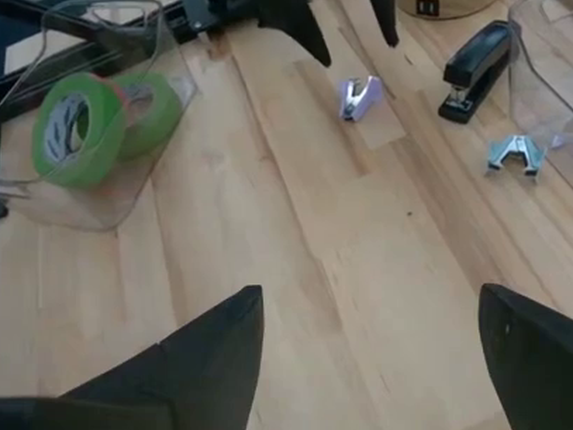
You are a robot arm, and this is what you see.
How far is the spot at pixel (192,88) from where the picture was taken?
59.7 centimeters.

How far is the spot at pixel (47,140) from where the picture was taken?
52.3 centimeters.

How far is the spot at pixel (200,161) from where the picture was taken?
52.6 centimeters.

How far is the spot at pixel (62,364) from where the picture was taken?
43.8 centimeters.

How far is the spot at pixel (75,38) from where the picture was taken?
62.1 centimeters.

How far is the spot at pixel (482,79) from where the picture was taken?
45.4 centimeters.

